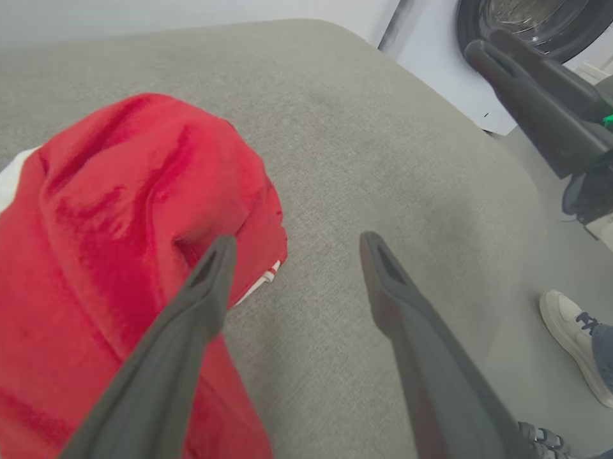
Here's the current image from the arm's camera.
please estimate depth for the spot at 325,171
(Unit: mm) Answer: about 293 mm
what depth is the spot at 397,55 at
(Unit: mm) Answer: about 1048 mm
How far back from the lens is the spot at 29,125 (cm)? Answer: about 22.5 cm
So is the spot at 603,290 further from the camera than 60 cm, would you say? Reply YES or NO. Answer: YES
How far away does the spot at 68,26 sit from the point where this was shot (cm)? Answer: about 42.9 cm
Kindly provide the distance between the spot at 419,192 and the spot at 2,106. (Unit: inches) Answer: about 14.6 in
